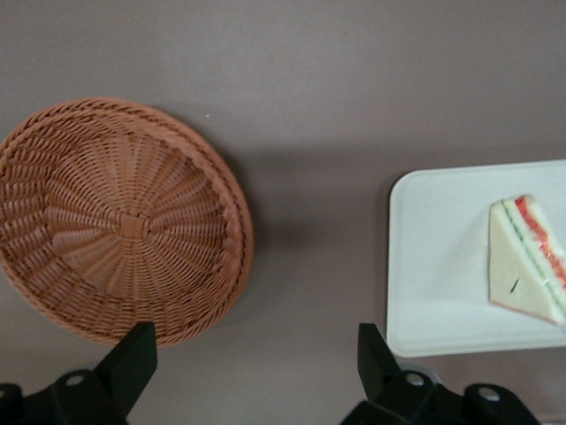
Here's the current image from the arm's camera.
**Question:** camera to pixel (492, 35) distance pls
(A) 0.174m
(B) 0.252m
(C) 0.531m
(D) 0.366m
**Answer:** D

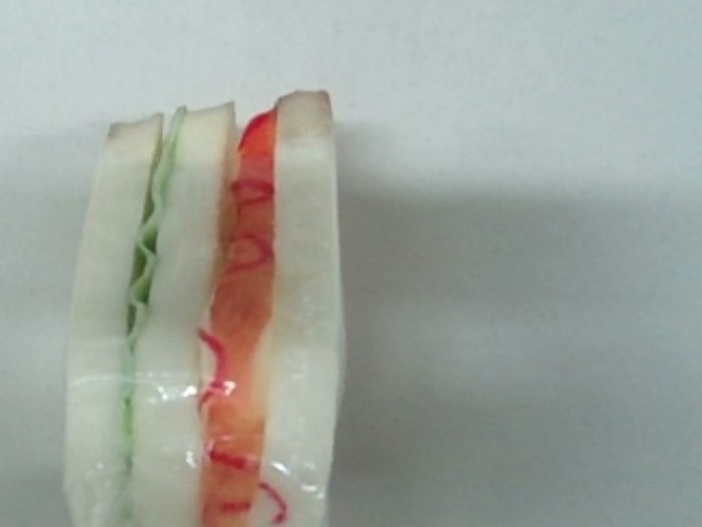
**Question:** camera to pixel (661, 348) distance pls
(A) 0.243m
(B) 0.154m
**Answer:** A

